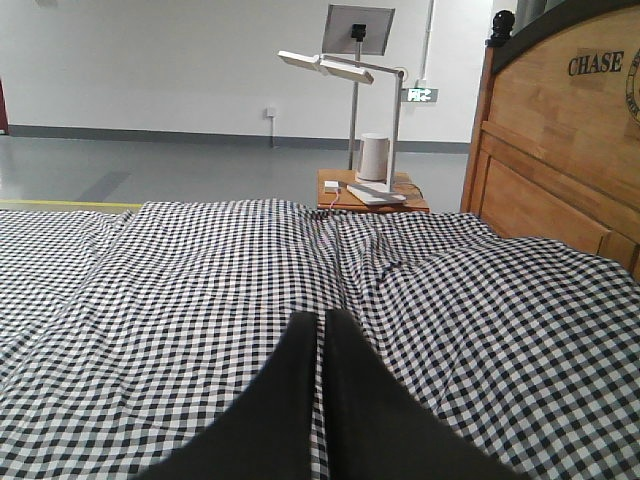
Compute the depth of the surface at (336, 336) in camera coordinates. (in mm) About 102 mm from the camera.
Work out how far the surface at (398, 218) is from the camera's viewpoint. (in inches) 58.2 in, roughly.
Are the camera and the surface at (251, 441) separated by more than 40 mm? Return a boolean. True
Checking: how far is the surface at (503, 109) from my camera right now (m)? Close to 1.354 m.
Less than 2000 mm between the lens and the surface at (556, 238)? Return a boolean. True
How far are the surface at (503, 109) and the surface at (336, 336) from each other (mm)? Just about 1390 mm.
